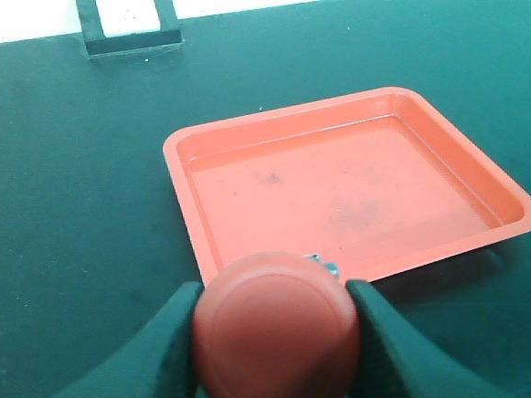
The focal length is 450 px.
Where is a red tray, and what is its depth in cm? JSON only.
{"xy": [363, 180], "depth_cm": 51.1}
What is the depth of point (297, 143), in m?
0.56
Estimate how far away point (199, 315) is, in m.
0.10
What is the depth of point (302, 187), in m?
0.50
